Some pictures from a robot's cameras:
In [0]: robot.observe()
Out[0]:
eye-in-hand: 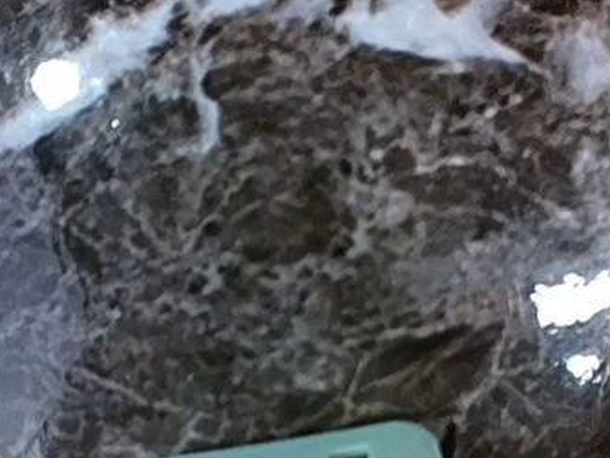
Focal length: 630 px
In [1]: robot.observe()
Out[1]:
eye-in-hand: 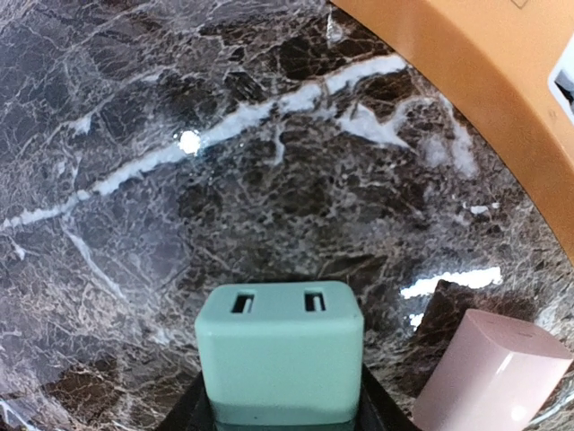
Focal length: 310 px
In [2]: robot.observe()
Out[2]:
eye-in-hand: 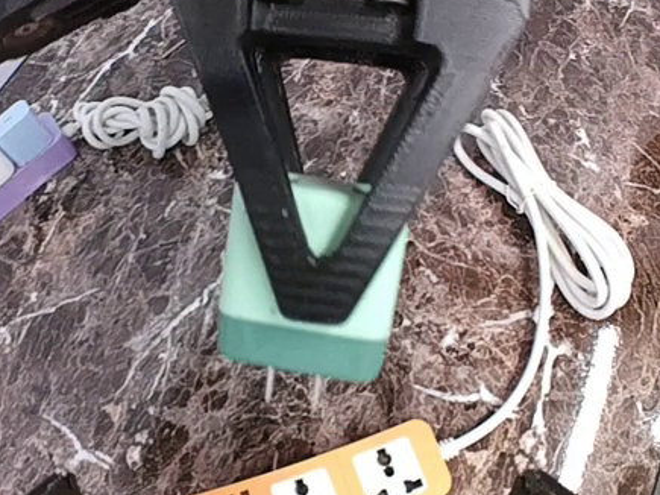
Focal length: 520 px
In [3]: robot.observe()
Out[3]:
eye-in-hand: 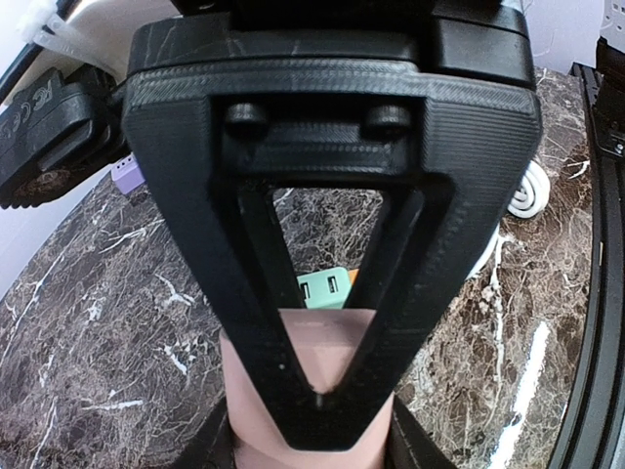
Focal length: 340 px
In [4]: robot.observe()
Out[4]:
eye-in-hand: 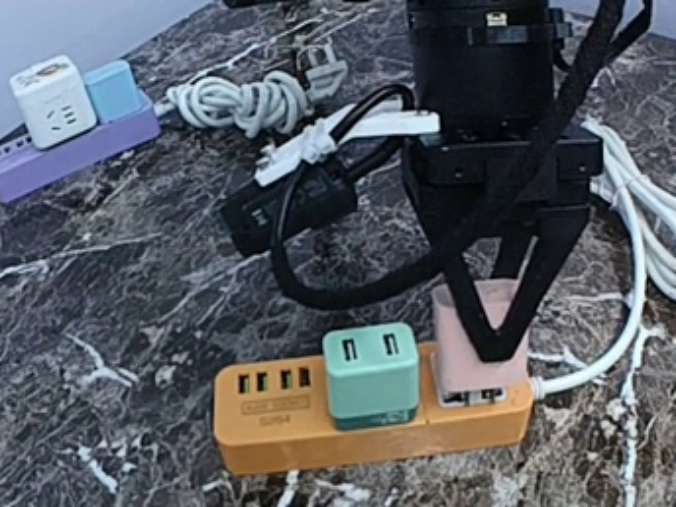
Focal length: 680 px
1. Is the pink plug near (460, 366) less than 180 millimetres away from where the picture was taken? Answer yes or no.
No.
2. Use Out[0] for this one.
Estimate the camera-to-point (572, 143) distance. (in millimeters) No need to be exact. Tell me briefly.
I'd say 69 millimetres.
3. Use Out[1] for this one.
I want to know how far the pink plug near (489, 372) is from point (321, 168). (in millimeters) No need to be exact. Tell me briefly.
I'd say 75 millimetres.
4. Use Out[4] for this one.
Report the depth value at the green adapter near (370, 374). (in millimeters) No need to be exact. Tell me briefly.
282 millimetres.
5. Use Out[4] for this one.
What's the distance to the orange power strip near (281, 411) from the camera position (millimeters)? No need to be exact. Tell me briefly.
It's roughly 320 millimetres from the lens.
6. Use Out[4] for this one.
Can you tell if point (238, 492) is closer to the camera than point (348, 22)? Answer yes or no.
Yes.
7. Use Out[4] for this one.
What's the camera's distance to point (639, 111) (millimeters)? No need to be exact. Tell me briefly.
555 millimetres, roughly.
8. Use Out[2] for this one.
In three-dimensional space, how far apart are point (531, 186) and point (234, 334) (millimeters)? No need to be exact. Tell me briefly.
Best guess: 278 millimetres.
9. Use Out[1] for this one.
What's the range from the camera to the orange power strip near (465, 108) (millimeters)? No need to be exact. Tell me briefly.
Roughly 71 millimetres.
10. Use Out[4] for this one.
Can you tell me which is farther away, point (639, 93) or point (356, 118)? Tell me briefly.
Point (639, 93) is further.
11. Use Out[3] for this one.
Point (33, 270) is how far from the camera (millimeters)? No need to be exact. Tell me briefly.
419 millimetres, roughly.
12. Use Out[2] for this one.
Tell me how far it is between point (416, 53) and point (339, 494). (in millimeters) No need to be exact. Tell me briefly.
approx 250 millimetres
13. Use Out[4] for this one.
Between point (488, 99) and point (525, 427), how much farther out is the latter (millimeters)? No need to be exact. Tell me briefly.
Around 99 millimetres, I think.
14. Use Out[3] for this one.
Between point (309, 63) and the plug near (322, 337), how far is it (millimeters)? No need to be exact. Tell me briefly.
Close to 54 millimetres.
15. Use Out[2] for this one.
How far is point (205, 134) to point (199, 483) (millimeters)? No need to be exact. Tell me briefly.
Straight line: 279 millimetres.
